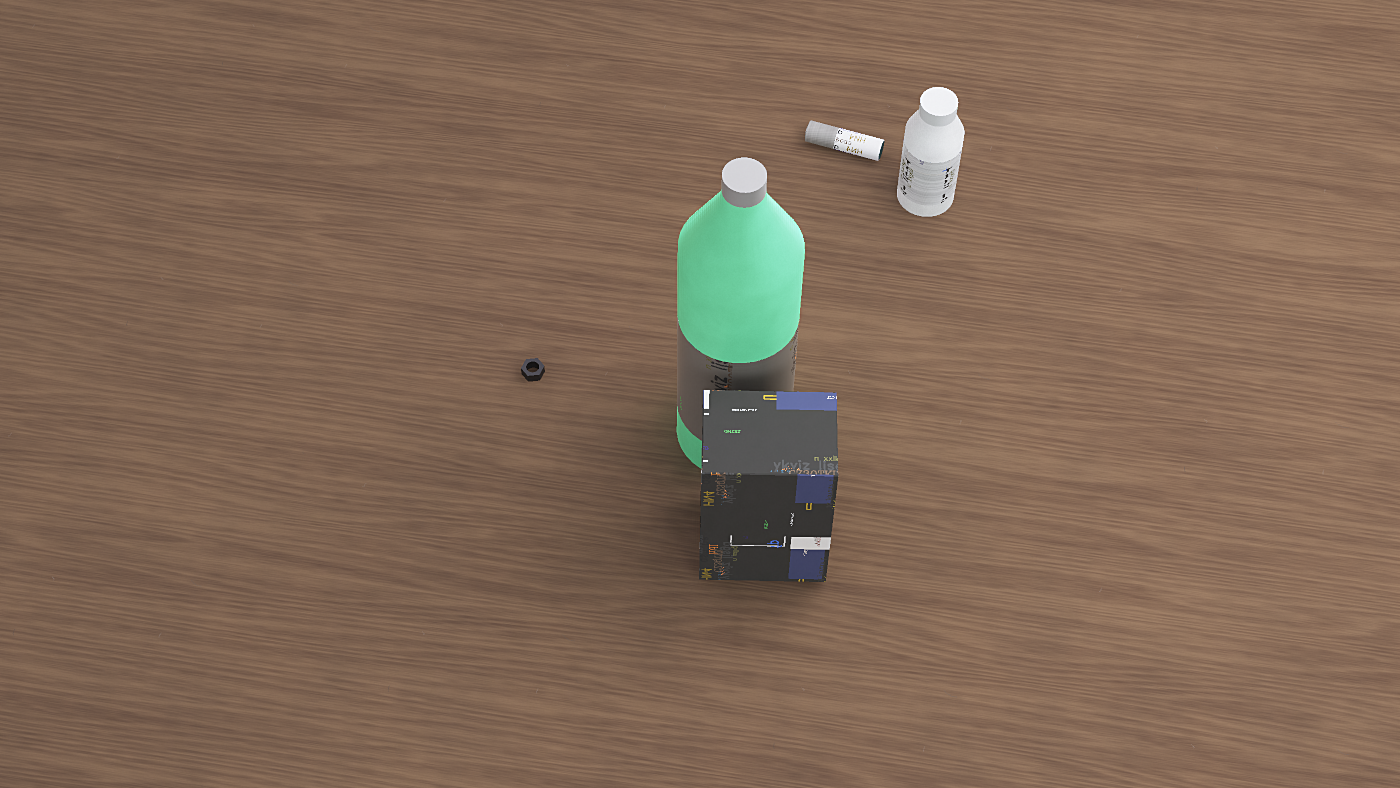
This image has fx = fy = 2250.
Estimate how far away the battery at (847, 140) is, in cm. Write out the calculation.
Real span: about 6.6 cm
Edge pixels: (806, 130), (882, 150)
Span in the image = sqrt((882 - 806)^2 + (150 - 130)^2) = 79 px
Distance = focal length * real span / span in the image = 2250 * 6.6 / 79 = 188.0 cm
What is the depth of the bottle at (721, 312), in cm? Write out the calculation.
Real span: about 8.6 cm
Edge pixels: (677, 312), (799, 314)
Span in the image = sqrt((799 - 677)^2 + (314 - 312)^2) = 122 px
Distance = focal length * real span / span in the image = 2250 * 8.6 / 122 = 158.6 cm
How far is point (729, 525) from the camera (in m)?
1.608
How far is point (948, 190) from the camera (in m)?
1.849
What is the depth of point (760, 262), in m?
1.522
